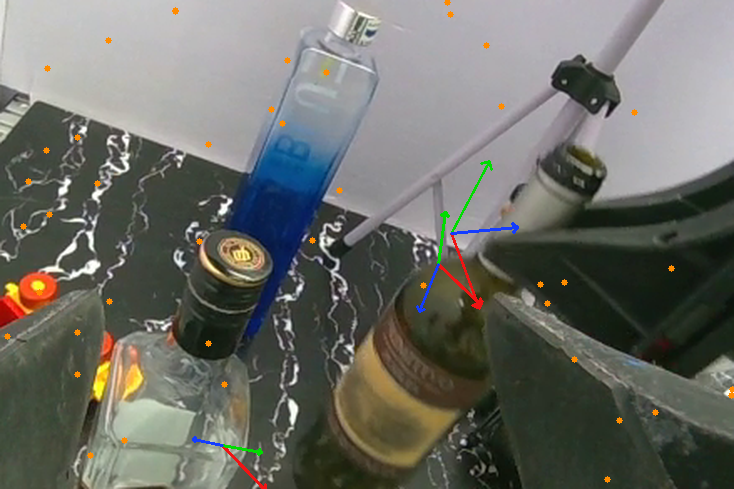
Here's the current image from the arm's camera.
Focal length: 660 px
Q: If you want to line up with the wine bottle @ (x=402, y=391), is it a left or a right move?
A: right
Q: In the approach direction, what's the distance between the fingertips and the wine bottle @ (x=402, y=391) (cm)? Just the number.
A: 7.7
